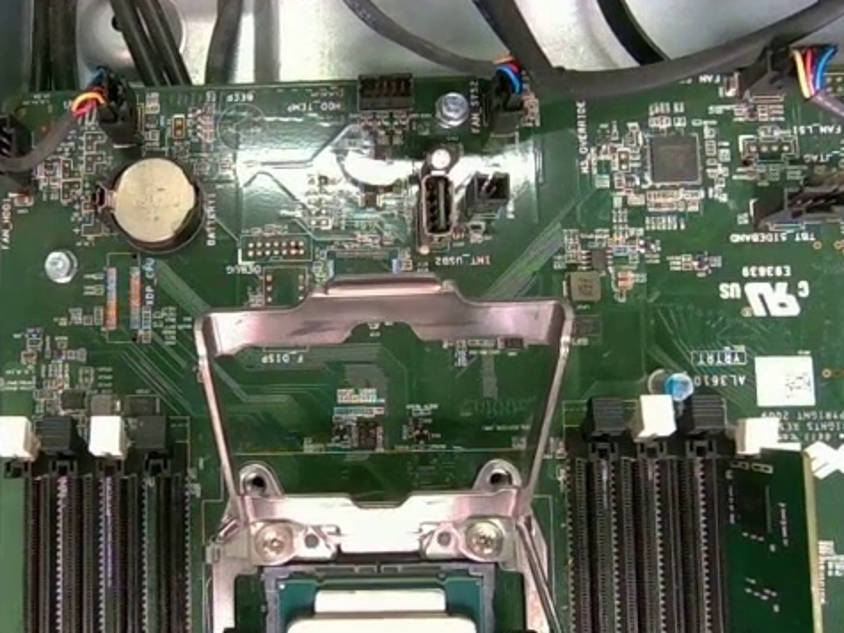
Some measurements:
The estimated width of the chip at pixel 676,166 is 1.2 centimeters.
